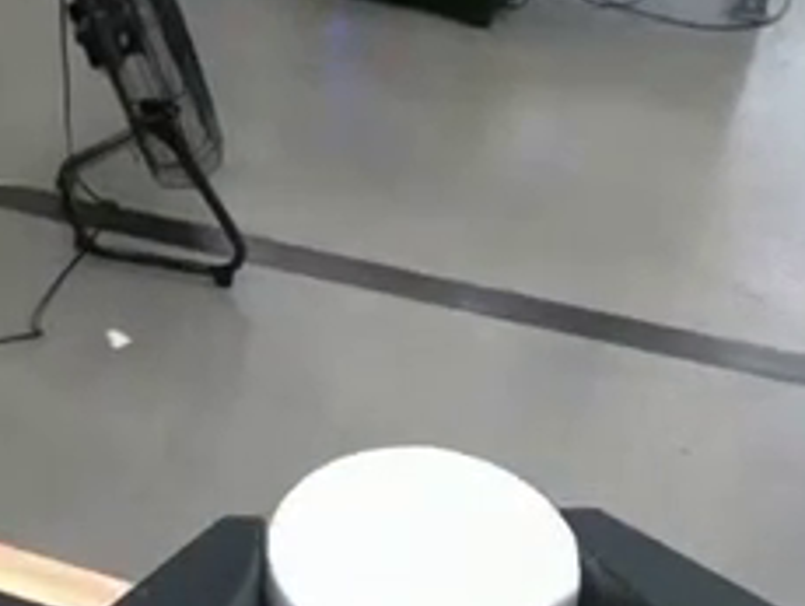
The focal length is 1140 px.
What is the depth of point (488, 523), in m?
0.102
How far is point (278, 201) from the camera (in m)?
1.925
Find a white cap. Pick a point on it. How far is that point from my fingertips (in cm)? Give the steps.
Where the fingertips would meet: pixel (432, 551), depth ≈ 10.9 cm
White cap: pixel (418, 544), depth ≈ 9.8 cm
Forward = object depth - fingertip depth = 9.8 - 10.9 = -1.1 cm
Right of the fingertips ≈ -0.2 cm
Down from the fingertips ≈ -0.2 cm
Total distance = √(forward² + right² + down²) = √((-1.1)² + (-0.2)² + (-0.2)²) = 1.1 cm
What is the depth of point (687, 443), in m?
1.514
